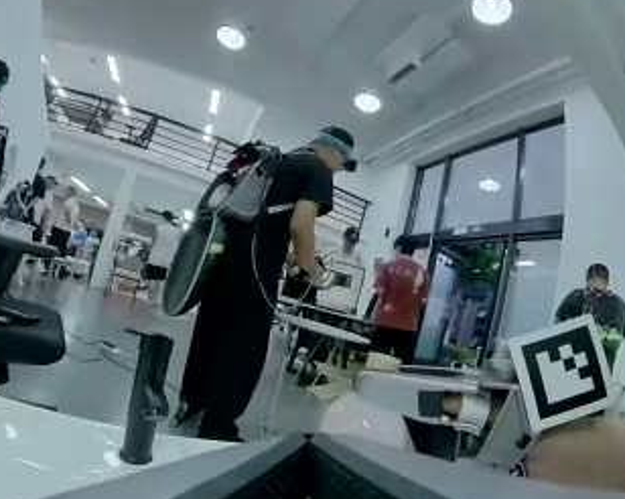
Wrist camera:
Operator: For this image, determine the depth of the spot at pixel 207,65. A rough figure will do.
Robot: It's about 229 inches away.
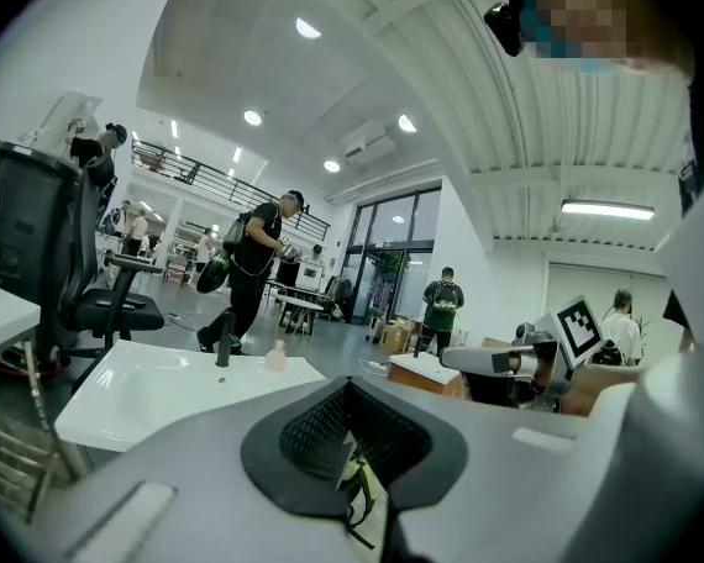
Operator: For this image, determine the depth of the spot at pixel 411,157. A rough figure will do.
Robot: It's about 188 inches away.
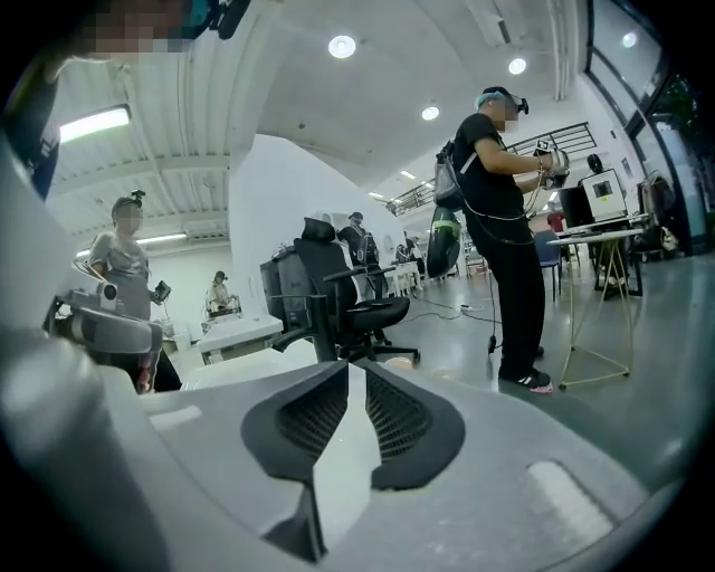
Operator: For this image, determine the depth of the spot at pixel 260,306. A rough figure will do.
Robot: It's about 57 inches away.
